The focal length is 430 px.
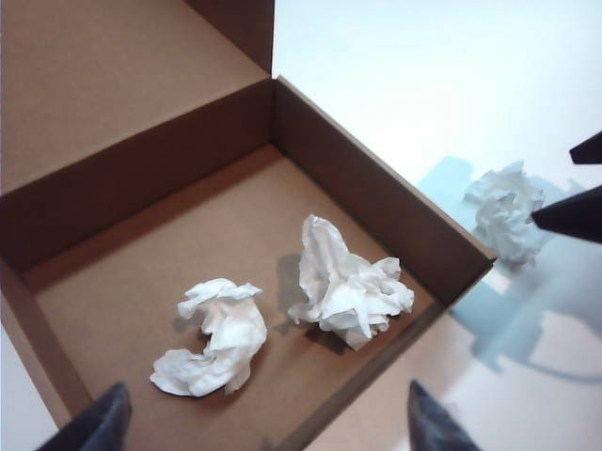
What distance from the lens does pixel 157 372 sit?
0.231 m

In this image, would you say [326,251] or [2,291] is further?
[326,251]

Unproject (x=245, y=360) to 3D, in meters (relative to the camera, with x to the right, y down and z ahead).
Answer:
(-0.034, 0.070, 0.225)

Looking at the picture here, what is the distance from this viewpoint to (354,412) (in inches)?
9.29

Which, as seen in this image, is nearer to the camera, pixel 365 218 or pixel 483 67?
pixel 365 218

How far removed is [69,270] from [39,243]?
0.022 m

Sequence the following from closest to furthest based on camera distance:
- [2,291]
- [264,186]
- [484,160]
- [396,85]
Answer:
[2,291] < [264,186] < [484,160] < [396,85]

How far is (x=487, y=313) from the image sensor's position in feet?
0.913

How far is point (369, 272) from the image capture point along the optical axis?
0.247 metres

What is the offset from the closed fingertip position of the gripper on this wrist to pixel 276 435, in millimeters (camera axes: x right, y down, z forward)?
(-8, 71, 129)

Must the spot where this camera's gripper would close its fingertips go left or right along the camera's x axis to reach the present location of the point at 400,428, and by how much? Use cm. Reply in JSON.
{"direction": "right", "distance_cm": 5.9}

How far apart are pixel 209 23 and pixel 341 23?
0.173 metres

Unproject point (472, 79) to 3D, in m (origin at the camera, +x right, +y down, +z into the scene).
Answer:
(0.157, -0.141, 0.411)

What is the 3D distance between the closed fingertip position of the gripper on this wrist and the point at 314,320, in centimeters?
14.8

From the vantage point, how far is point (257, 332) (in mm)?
233

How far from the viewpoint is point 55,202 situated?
24.1 cm

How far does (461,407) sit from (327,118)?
19.0cm

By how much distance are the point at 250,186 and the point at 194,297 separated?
107mm

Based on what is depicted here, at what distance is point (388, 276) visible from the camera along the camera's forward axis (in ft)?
0.836

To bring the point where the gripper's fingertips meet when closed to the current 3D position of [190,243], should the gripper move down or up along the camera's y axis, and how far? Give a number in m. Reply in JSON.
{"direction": "up", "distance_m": 0.027}

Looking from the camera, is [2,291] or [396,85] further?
[396,85]

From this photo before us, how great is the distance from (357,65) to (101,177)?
25.8 cm

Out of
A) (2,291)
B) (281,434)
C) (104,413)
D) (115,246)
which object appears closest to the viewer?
(104,413)

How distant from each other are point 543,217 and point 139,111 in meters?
0.237

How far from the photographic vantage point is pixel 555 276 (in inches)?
11.78

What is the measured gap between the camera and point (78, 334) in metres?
0.242

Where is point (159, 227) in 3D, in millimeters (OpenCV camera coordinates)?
(-99, 1, 284)
